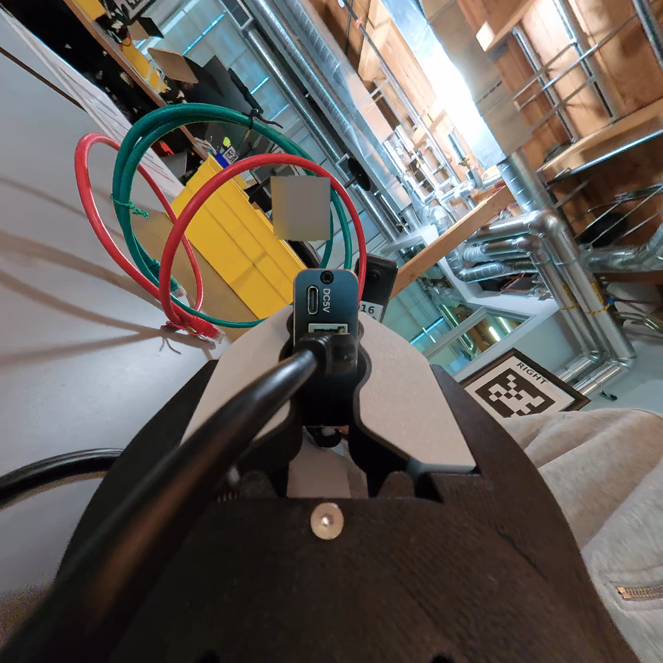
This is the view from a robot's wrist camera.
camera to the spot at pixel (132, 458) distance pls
Approximately 6.4 centimetres.
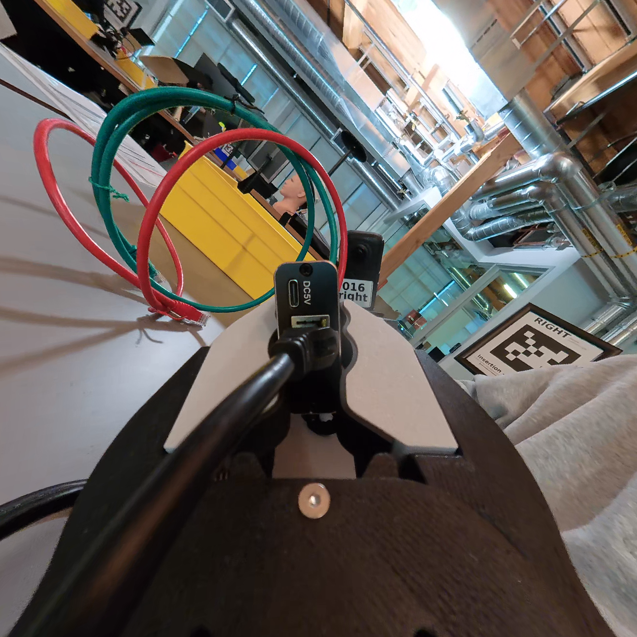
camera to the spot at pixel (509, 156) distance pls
Approximately 261.1 centimetres.
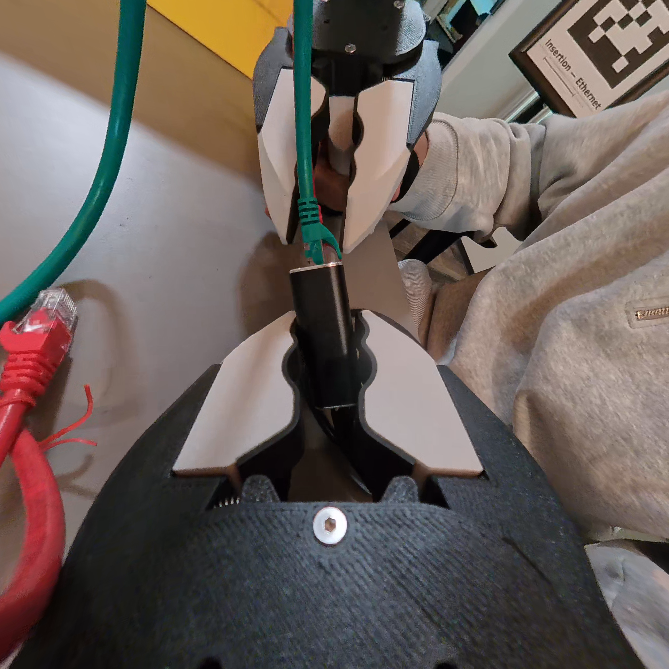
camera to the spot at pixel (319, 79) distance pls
Approximately 15.2 centimetres.
